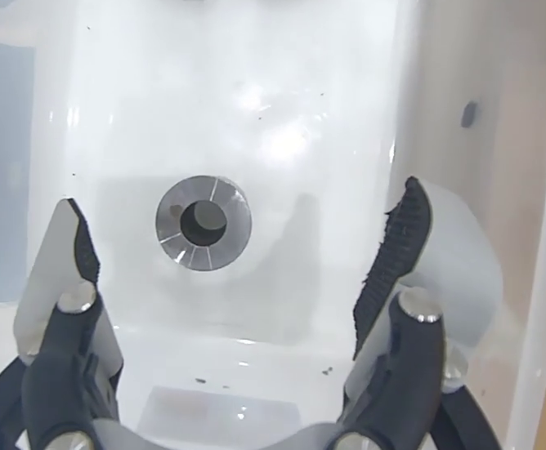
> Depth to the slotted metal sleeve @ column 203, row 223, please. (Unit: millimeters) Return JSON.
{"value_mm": 155}
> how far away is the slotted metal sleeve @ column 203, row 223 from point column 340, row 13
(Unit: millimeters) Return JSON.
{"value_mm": 129}
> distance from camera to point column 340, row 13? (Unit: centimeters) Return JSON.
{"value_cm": 19.3}
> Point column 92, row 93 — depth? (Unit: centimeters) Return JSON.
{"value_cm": 19.0}
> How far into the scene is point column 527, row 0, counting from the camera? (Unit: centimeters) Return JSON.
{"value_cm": 12.3}
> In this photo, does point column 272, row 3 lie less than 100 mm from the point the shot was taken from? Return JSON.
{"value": false}
